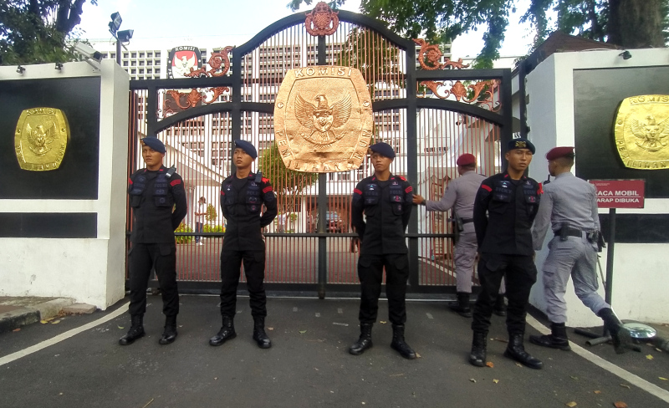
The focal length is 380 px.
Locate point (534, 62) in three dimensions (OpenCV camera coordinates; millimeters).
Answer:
(2489, -1762, 4668)

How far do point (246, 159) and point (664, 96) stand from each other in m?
4.55

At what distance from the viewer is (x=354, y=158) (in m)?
4.79

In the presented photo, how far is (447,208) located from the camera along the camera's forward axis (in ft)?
14.0

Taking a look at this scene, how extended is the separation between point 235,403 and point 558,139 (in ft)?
13.4

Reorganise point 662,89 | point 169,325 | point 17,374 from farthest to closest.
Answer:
point 662,89 → point 169,325 → point 17,374

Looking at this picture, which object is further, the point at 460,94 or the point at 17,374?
the point at 460,94

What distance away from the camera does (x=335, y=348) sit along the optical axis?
3348 mm

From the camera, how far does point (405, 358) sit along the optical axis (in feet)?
10.3

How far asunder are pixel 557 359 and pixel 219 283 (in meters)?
3.85

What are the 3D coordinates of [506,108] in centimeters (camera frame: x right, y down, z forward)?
(218, -122, 477)

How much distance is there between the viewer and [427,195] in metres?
4.88

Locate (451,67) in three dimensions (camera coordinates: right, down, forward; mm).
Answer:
(1507, -1753, 4816)

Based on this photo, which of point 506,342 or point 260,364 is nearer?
point 260,364

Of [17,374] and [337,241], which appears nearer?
[17,374]

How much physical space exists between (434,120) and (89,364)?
14.6 ft

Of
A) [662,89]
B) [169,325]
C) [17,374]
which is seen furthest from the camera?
[662,89]

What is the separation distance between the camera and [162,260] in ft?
11.5

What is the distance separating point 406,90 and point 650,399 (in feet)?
12.5

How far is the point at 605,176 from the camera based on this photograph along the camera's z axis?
13.7ft

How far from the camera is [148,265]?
3.59 m

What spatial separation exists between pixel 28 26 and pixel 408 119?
6.82 meters

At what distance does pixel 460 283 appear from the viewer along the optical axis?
14.1 ft
